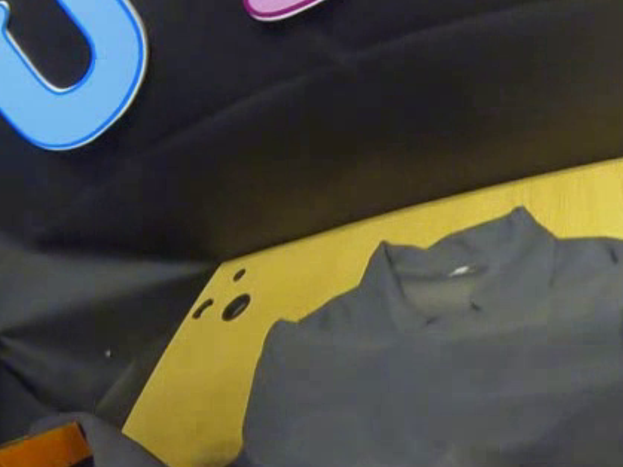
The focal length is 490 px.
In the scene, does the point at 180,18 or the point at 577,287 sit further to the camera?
the point at 180,18

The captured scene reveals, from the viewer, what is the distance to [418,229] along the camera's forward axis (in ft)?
1.915

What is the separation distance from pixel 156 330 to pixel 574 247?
0.800m

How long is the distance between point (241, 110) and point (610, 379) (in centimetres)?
46.3

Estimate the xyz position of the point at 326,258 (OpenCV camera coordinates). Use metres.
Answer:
(0.020, 0.038, 0.664)

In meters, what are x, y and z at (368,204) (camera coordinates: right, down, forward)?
(0.073, -0.043, 0.625)

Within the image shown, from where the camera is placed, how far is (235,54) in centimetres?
45.3

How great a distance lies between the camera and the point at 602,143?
0.442 metres

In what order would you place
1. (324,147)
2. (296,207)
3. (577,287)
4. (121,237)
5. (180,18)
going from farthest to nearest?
1. (121,237)
2. (296,207)
3. (324,147)
4. (180,18)
5. (577,287)

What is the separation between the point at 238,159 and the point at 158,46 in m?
0.194

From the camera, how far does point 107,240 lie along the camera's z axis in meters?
0.805

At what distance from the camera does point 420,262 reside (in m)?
0.499

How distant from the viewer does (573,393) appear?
26.2cm

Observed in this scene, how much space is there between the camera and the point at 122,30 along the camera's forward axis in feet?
1.455

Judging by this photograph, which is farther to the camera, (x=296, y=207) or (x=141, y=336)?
(x=141, y=336)

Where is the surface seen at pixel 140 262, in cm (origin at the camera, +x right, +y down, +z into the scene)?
(-32.4, 4.9, 85.6)

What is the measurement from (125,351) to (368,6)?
0.839 metres

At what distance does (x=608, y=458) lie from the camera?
8.15 inches

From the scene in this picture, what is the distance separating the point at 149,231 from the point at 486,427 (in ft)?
2.083

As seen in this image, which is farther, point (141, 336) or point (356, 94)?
point (141, 336)

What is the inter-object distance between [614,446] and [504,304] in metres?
0.182

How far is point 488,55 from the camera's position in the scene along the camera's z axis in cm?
39.4

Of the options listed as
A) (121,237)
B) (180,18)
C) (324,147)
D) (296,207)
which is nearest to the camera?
(180,18)
